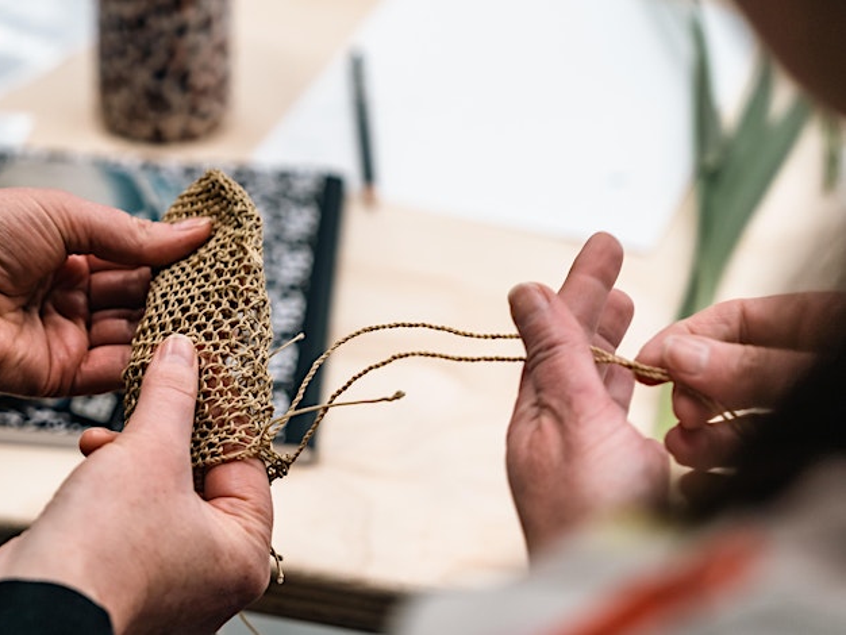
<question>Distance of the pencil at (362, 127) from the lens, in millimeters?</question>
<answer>About 1366 mm from the camera.</answer>
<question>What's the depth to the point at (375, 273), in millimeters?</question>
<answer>That's 1200 mm.</answer>
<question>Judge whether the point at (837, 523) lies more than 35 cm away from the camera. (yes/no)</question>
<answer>Yes</answer>
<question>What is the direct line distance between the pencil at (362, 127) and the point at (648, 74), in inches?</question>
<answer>Roughly 10.6 in in a straight line.</answer>
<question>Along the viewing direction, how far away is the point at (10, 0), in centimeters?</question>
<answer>168.5 cm or so.</answer>
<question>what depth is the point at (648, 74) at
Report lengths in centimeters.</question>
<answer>It's roughly 142.8 cm from the lens.</answer>
